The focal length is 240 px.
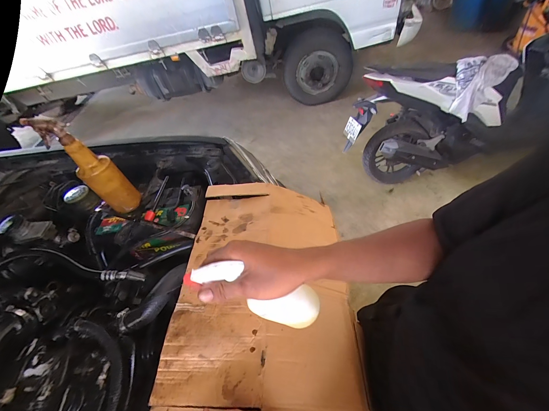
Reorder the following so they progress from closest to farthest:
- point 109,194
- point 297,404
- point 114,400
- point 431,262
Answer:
1. point 431,262
2. point 297,404
3. point 114,400
4. point 109,194

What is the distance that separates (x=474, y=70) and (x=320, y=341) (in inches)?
79.71

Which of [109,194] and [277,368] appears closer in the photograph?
[277,368]

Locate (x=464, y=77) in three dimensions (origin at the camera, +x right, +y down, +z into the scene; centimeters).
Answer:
(125.8, -84.9, 160.0)

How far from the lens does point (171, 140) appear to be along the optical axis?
851mm

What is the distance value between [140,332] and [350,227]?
1.438 meters

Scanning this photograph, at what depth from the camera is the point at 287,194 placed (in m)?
0.759

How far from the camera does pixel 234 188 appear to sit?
0.727 meters

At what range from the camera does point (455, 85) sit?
1.588 metres

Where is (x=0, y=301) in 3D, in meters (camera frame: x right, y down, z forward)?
(-0.727, 0.255, 0.642)

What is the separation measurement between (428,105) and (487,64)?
14.81 inches

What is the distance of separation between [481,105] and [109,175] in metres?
2.193

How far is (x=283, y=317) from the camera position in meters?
0.387

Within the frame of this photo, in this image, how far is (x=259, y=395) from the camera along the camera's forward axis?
41.3 cm

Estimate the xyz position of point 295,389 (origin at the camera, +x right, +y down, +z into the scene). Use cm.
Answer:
(3.8, 32.5, 42.7)

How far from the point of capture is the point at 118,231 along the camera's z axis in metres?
0.693

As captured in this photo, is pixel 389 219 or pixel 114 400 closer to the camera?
pixel 114 400

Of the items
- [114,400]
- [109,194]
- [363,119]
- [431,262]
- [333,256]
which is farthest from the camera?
[363,119]

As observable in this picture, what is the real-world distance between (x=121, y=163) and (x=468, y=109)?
207.8cm

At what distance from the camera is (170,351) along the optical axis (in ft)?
1.496

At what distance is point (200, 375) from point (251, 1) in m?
2.604

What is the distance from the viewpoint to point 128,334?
548mm

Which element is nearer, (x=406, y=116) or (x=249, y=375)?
(x=249, y=375)
